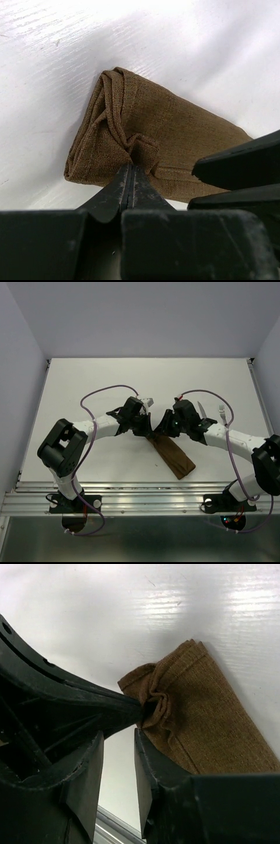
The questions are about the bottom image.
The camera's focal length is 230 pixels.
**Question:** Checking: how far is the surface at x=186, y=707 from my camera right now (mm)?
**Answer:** 193mm

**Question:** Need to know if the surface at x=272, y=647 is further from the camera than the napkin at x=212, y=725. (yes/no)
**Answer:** no

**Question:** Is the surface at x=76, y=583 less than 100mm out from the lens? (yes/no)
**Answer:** no

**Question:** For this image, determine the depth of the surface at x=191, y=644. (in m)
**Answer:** 0.179m

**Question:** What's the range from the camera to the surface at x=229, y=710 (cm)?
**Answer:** 17.8cm

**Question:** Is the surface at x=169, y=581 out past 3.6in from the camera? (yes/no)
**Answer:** yes

